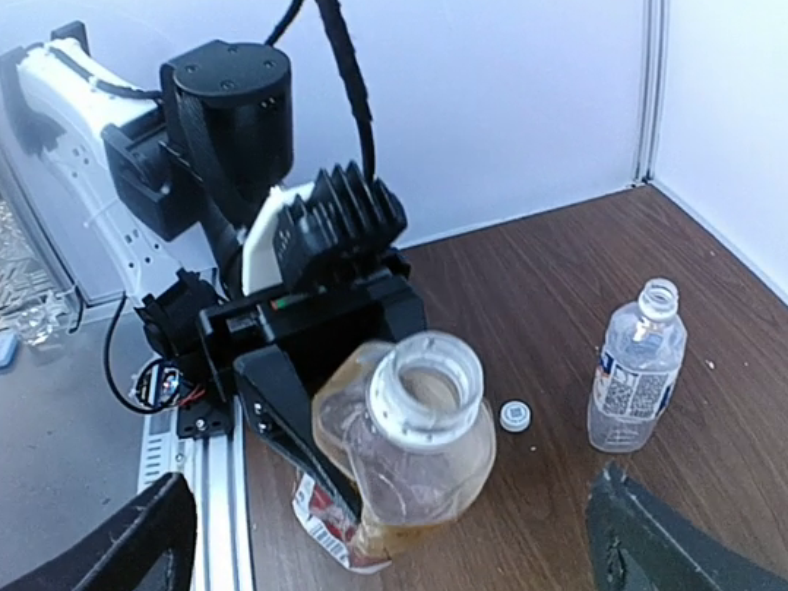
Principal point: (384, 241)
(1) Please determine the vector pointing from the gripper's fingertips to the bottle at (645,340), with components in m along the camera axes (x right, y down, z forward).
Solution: (0.197, 0.020, 0.245)
